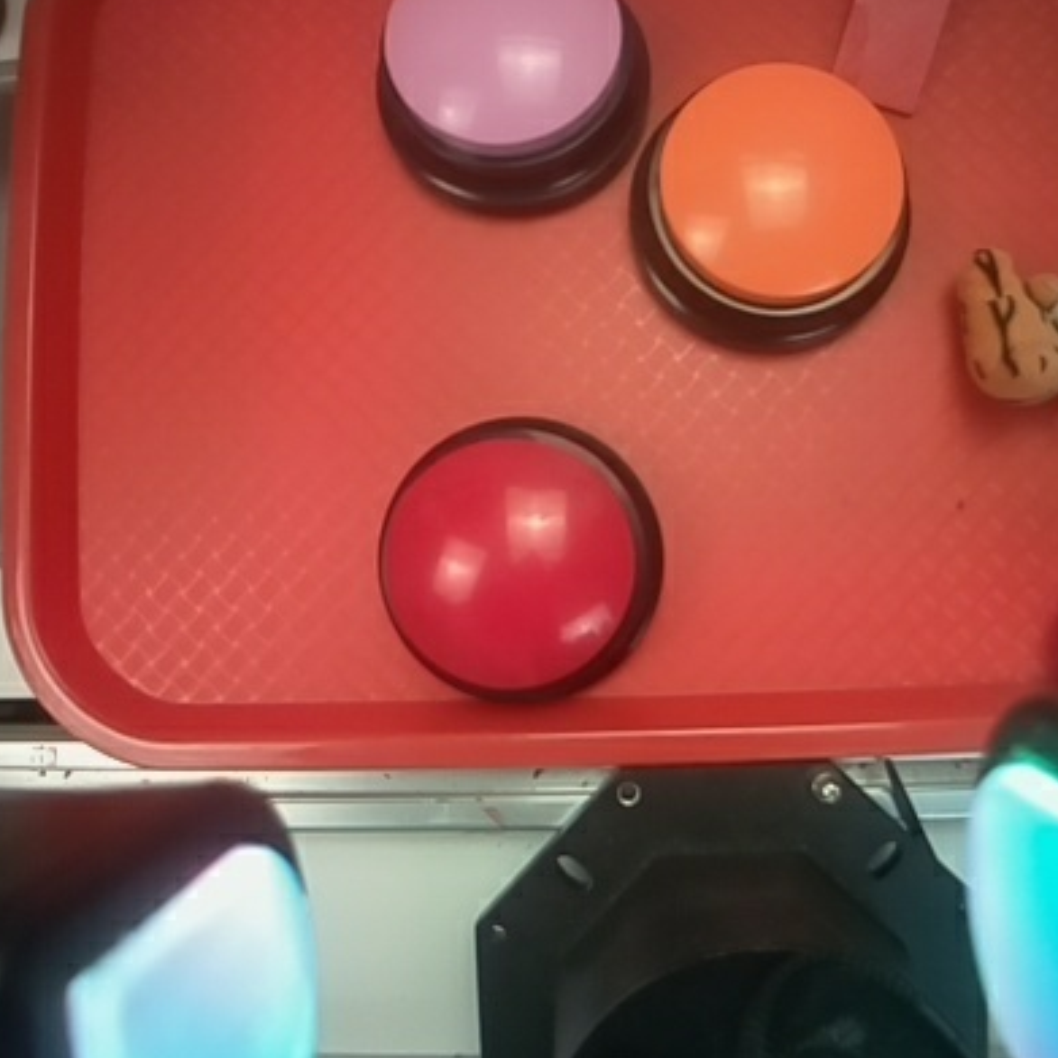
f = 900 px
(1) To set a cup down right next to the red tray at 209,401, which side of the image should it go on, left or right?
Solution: Left
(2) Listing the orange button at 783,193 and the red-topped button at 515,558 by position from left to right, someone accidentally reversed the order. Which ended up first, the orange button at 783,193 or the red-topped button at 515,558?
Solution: The orange button
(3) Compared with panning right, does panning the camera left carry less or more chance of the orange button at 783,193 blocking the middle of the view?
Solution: Less
